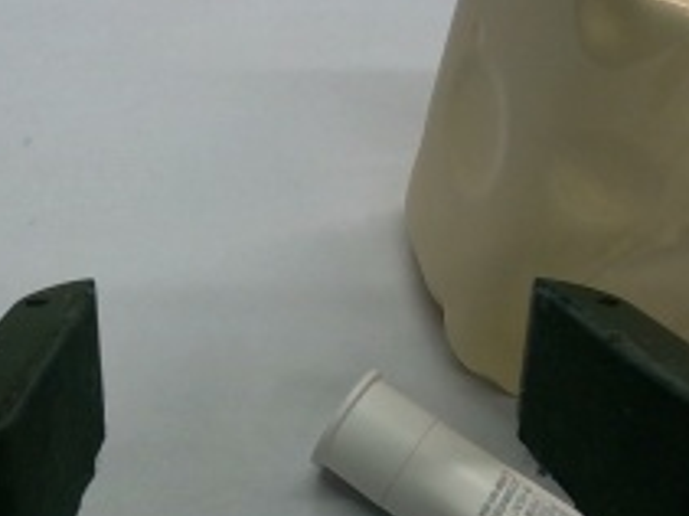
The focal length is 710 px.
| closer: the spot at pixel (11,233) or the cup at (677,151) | The cup at (677,151). |
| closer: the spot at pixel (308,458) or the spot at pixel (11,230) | The spot at pixel (308,458). |
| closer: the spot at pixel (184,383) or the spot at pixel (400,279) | The spot at pixel (184,383). |
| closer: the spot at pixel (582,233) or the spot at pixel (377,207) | The spot at pixel (582,233). |
